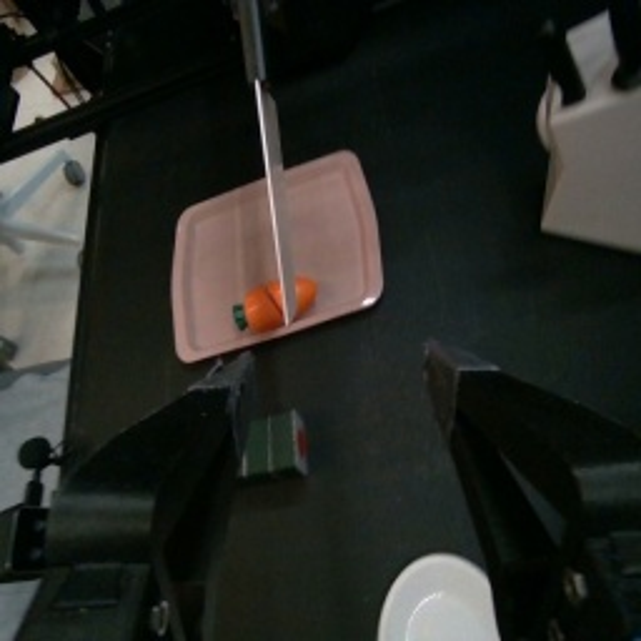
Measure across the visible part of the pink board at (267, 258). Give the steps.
Real span ≈ 22.6 cm
Edges: (175, 289), (374, 223)
Span in pixels = √((374 − 175)² + (289 − 223)²) = 210 px
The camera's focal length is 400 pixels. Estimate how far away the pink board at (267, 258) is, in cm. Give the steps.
Distance = focal length × real span / span in pixels = 400 × 22.6 / 210 = 43.0 cm
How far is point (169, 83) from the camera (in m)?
0.56
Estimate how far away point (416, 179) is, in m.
0.42
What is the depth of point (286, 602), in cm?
32.2
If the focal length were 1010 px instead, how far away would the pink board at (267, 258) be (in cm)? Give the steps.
Distance = focal length × real span / span in pixels = 1010 × 22.6 / 210 = 108.7 cm
